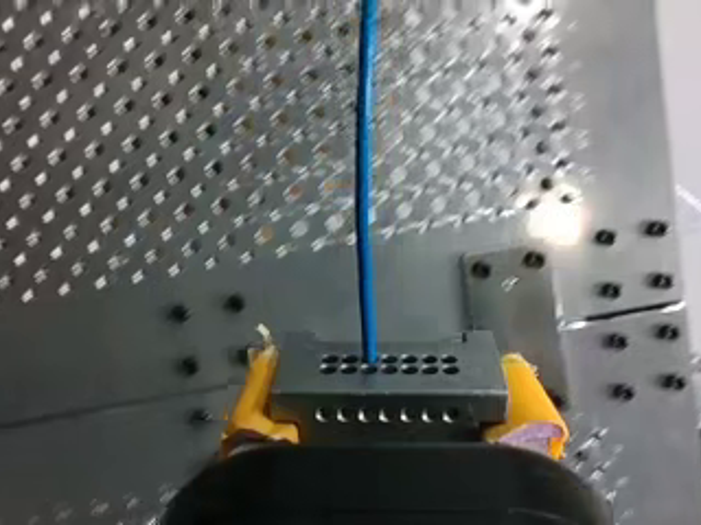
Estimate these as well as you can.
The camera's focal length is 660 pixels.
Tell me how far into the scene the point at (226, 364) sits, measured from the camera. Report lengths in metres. Maybe 0.375 metres.
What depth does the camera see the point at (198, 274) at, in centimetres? I'd estimate 37.1 centimetres.
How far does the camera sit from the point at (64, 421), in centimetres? Its depth is about 37.7 centimetres.
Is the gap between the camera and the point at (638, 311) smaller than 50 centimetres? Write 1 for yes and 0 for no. 1
